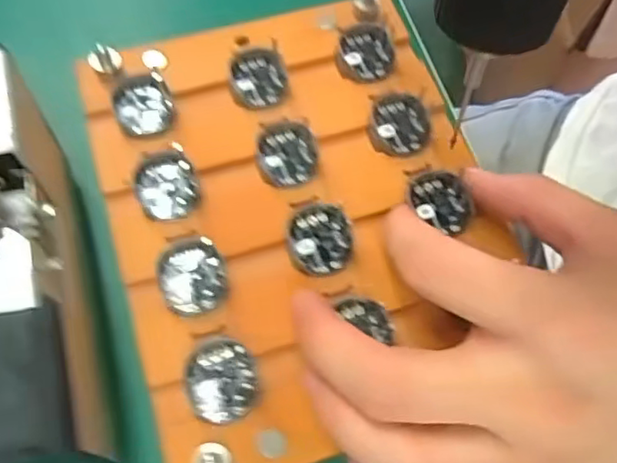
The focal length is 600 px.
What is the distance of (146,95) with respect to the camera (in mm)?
257

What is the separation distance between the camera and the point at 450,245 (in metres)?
0.20

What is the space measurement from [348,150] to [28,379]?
156 mm

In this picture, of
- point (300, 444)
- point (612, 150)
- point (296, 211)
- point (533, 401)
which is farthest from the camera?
point (612, 150)

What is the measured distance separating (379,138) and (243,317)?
0.311 ft

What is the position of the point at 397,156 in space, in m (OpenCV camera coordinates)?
(0.038, -0.031, 0.253)

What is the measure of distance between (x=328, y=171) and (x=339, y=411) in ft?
0.34

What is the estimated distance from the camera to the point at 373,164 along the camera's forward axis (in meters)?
0.25

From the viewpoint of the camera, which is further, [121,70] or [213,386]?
[121,70]

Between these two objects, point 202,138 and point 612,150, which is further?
point 612,150

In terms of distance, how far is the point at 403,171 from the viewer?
0.25 meters

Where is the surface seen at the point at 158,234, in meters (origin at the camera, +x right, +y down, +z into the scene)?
(-0.058, 0.001, 0.233)

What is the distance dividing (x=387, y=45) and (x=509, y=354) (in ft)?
0.51

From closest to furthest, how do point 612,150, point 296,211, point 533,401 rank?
point 533,401 → point 296,211 → point 612,150

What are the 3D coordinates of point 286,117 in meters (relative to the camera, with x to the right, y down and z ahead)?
(-0.009, -0.049, 0.259)

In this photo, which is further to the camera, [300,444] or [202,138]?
[202,138]

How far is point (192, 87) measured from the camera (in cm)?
26.4

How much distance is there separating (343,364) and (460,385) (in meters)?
0.04

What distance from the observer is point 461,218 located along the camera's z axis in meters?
0.24

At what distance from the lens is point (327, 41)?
0.28 metres

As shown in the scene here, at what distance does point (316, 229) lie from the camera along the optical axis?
9.24 inches

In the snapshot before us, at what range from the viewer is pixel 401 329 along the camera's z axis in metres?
0.22

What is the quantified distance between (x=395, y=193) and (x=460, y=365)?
88mm
